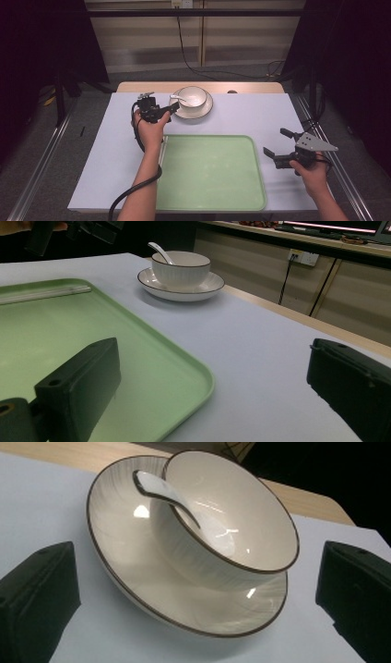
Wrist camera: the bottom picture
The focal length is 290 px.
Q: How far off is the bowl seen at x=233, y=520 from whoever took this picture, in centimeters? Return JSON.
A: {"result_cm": 25.0}
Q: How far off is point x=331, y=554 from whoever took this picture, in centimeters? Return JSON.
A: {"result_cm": 9.1}
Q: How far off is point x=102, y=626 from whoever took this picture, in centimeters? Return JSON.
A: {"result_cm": 18.2}
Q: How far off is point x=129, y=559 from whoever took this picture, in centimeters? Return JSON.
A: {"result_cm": 21.6}
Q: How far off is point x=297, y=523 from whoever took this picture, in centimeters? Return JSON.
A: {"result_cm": 40.8}
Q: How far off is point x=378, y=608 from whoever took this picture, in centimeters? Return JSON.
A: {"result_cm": 7.7}
